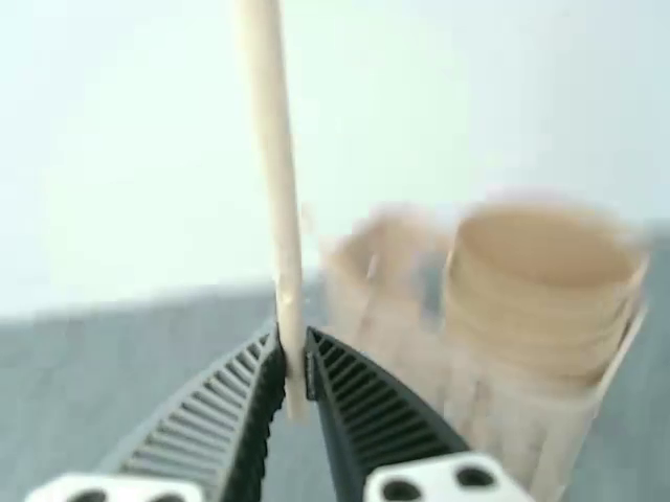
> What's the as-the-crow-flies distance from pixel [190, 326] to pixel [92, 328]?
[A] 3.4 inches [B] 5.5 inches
A
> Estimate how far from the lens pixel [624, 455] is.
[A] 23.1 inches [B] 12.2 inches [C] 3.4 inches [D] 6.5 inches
B
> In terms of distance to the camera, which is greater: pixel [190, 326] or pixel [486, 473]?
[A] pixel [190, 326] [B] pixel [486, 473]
A
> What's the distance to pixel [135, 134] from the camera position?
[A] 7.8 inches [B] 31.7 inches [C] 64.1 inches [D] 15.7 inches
D
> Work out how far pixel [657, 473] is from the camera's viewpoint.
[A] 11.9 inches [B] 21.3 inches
A
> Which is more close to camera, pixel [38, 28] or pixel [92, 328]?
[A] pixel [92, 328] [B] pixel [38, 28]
B
